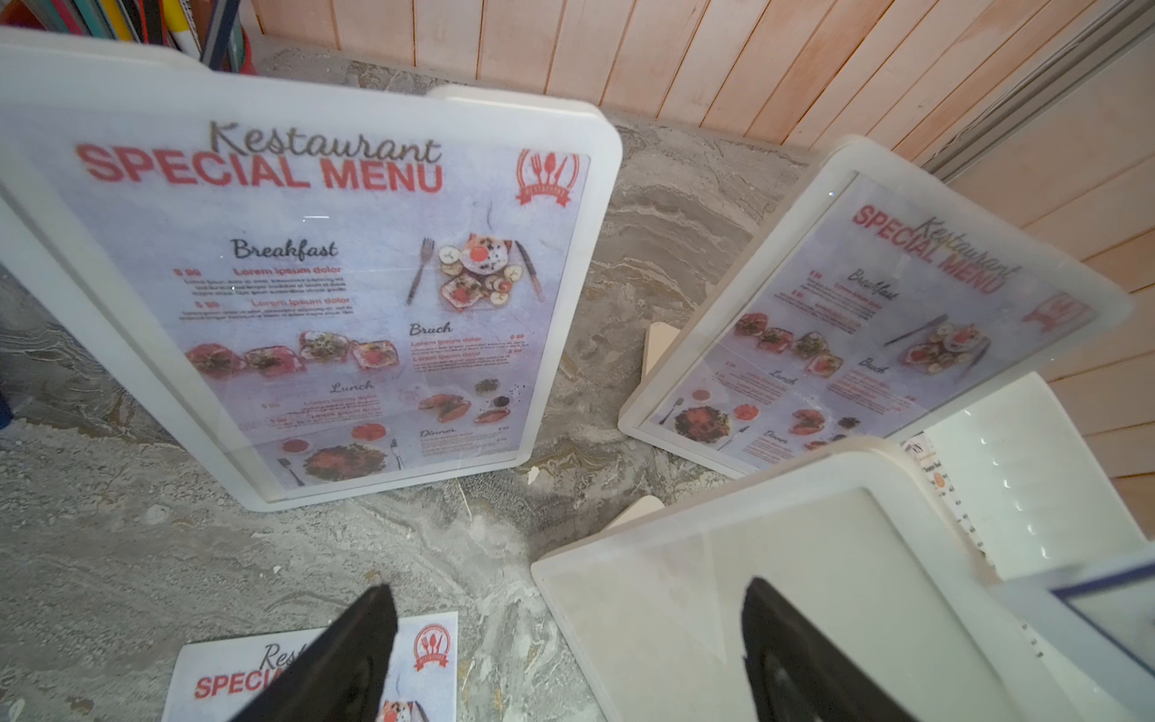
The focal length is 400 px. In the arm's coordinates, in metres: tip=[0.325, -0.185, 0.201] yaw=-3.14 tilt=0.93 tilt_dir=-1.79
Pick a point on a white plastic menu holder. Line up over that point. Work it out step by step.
White plastic menu holder: pixel (310, 259)
Spot straight below the gripper: (484, 578)
Error right in the image ≈ -0.079 m
Error up in the image ≈ 0.089 m
Image right, in the arm's axes = (cos(yaw), sin(yaw)) = (cos(-3.14), sin(-3.14)) = (-1.000, -0.002)
Image up, in the arm's axes = (-sin(yaw), cos(yaw)) = (0.002, -1.000)
Move = error right × image right + error up × image up = -0.079 × (-1.000, -0.002) + 0.089 × (0.002, -1.000) = (0.079, -0.089) m
Goal = tip + move = (0.325, -0.185) + (0.079, -0.089) = (0.404, -0.274) m
Length of the move = √(0.079² + (-0.089)²) = 0.119 m
Already lined up (within 0.02 m)? 0.119 ≥ 0.02, so no
